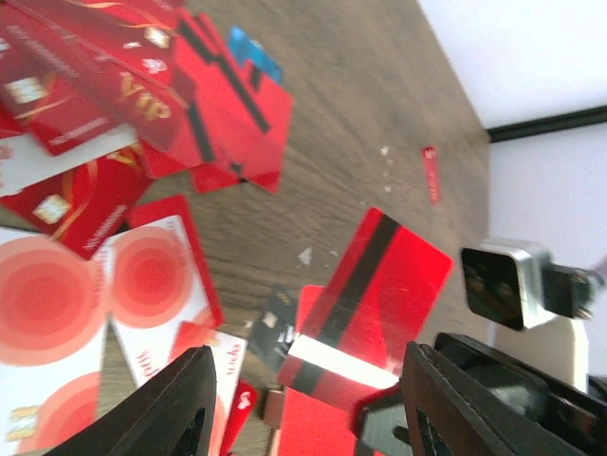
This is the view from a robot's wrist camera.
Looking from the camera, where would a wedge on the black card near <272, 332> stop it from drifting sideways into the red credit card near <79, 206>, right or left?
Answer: left
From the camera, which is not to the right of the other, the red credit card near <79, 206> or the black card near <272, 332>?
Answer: the red credit card
